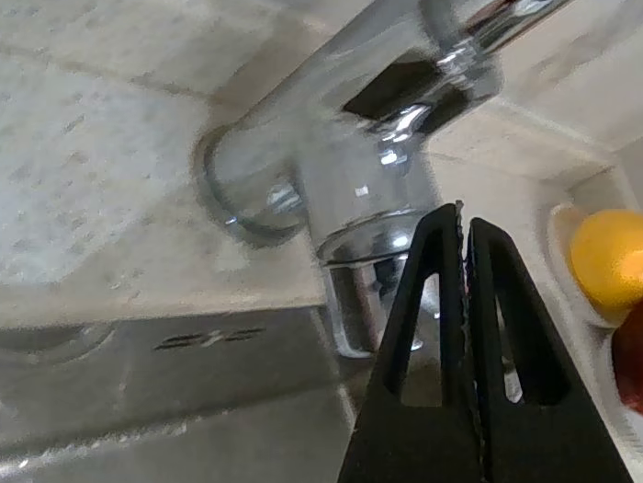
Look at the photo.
The distance from the camera to pixel [256, 411] is 0.459 m.
Behind pixel [200, 238], at a greater camera distance, sits pixel [270, 397], by 0.231 m.
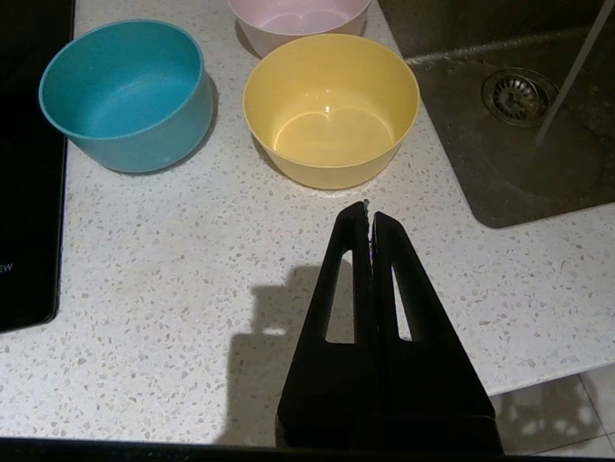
The distance from the camera to pixel [61, 255] is 0.280 m.
Behind pixel [581, 242], at a greater camera distance, sits pixel [455, 112], by 0.326 m.
